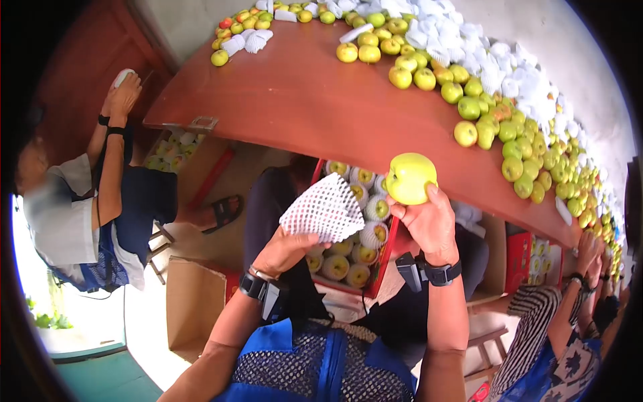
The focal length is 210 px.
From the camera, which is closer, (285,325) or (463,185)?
(285,325)

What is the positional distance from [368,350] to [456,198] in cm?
36.5

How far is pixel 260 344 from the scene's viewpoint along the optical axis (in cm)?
24.1

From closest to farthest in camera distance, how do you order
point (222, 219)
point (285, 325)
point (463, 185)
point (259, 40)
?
point (285, 325) → point (463, 185) → point (259, 40) → point (222, 219)

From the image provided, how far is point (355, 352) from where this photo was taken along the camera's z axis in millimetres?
232

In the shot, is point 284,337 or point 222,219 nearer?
point 284,337

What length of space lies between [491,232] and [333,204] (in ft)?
2.13

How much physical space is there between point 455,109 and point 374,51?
0.926 feet

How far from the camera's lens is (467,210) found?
65.9 cm

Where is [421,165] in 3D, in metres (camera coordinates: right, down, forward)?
(0.115, -0.052, 0.232)

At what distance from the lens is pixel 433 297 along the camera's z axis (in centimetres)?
27.9

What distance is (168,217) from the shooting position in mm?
510

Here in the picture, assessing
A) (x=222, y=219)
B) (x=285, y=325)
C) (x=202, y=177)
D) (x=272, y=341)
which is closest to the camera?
(x=272, y=341)

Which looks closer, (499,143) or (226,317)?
(226,317)

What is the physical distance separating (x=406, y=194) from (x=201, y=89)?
703mm

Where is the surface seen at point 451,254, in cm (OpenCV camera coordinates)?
(17.3, 6.5, 24.6)

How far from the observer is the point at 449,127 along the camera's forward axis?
1.427ft

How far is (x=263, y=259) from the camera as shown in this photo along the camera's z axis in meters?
0.30

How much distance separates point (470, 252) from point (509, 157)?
0.29m

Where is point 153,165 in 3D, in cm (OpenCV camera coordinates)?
(-72.3, -17.6, 61.4)

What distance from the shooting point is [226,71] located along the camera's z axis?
1.727 feet

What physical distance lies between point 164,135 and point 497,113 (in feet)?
4.14

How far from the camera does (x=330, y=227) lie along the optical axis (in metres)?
0.29
